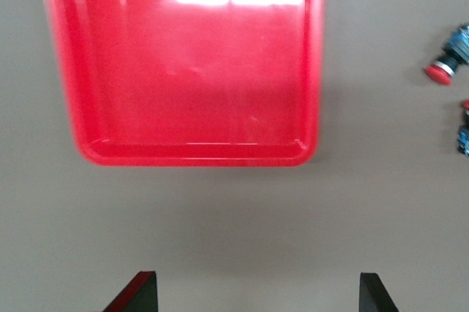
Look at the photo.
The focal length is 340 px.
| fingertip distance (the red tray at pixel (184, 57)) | 0.372 m |
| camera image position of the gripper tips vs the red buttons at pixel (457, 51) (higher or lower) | lower |
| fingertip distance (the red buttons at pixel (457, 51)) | 0.414 m |
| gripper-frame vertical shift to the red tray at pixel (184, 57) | 0.161 m up |
